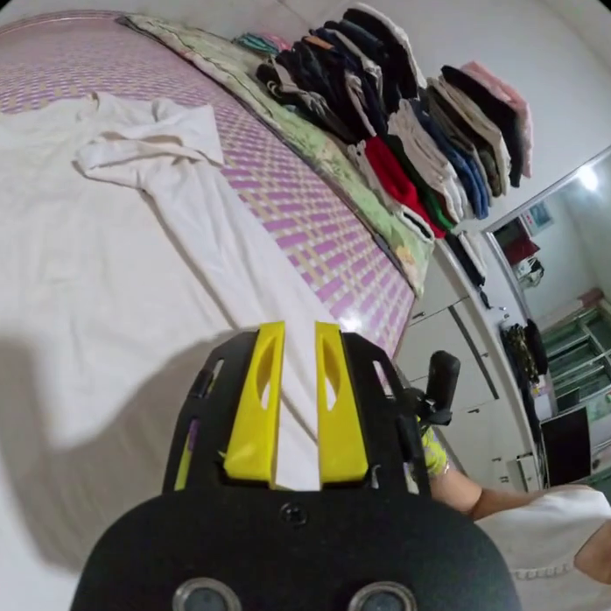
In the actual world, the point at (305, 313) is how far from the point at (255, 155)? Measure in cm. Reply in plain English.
Between the point at (305, 313) and the point at (255, 155), the distance is 32.7 cm.
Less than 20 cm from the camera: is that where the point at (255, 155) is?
nope
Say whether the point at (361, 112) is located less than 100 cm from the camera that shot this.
yep
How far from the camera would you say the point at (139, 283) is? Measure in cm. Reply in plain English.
The point at (139, 283) lies at roughly 14.3 cm from the camera.
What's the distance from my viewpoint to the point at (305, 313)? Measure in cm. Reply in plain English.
The distance from the camera to the point at (305, 313) is 22.5 cm.
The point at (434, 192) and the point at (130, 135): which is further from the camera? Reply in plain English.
Measured from the camera, the farther of the point at (434, 192) and the point at (130, 135) is the point at (434, 192).
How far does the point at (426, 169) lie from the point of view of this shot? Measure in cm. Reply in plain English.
The point at (426, 169) has a depth from the camera of 48.6 cm.
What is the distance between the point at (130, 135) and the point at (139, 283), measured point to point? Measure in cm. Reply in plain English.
The distance from the point at (130, 135) to the point at (139, 283) is 17.3 cm.
